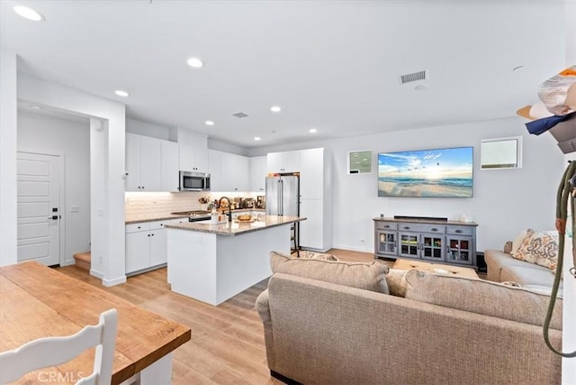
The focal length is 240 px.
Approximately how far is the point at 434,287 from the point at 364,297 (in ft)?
1.22

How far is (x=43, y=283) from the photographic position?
4.34 ft

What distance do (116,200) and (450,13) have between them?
4384 mm

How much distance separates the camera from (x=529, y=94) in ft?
10.3

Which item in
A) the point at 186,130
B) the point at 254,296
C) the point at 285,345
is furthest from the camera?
the point at 186,130

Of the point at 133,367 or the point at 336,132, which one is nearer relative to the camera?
the point at 133,367

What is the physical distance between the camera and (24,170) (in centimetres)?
399

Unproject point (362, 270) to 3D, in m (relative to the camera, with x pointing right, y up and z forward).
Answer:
(0.47, -0.49, 1.50)

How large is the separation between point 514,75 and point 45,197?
7.11 meters

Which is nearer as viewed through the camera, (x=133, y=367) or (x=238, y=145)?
(x=133, y=367)

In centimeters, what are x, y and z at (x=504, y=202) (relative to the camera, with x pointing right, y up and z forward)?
(382, -17, 421)

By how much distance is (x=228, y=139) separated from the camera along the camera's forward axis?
5.95 meters

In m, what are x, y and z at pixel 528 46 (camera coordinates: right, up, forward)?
(2.14, 1.30, 2.12)

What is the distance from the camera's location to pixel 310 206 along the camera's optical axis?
215 inches

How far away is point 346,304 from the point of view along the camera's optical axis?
1.38 meters

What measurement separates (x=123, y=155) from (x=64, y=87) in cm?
104

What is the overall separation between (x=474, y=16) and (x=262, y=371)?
3.13 m

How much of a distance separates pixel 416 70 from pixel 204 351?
136 inches

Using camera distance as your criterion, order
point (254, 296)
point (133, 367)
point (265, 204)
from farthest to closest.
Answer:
point (265, 204) > point (254, 296) > point (133, 367)

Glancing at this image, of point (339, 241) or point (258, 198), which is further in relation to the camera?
point (258, 198)

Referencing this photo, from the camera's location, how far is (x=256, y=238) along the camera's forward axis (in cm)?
354

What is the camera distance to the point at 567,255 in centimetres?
78

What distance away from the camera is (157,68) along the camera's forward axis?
8.33ft
